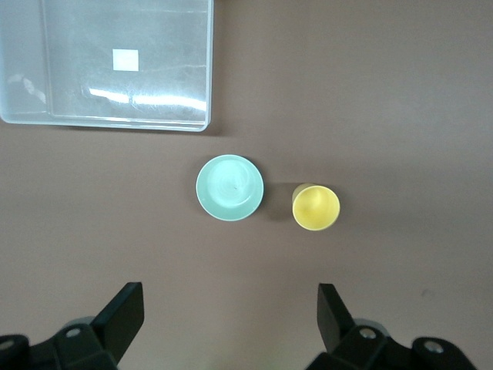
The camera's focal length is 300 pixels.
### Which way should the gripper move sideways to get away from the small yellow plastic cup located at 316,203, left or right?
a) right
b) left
b

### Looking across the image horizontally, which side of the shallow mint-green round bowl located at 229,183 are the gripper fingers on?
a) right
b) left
a

